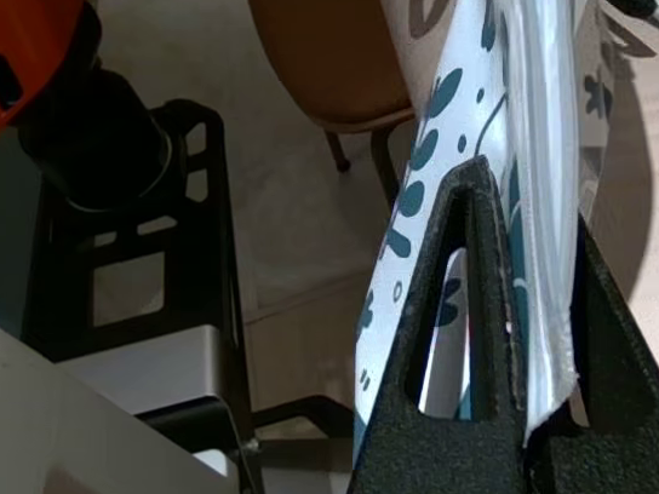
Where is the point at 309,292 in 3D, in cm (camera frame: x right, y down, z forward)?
(-3.0, 7.3, 131.7)

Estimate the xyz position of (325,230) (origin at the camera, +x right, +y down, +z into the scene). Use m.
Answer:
(-0.004, -0.031, 1.377)

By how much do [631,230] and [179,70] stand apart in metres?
1.622

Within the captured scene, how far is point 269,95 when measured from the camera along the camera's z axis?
1634mm

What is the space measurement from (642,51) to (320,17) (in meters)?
0.607

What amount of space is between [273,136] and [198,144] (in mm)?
884

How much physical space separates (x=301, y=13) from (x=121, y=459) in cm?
65.5

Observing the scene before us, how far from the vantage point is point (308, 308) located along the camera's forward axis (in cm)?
130.0

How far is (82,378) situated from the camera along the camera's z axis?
1.835 feet

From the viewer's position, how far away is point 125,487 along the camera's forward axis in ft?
1.225

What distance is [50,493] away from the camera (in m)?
0.339

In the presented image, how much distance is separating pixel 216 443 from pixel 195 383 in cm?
4.1

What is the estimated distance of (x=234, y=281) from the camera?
618mm

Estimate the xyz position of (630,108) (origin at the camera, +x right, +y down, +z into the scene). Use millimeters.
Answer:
(128, -59, 317)

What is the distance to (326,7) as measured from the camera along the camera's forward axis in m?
0.900

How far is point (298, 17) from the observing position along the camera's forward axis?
909 mm

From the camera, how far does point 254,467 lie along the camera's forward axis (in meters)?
0.533
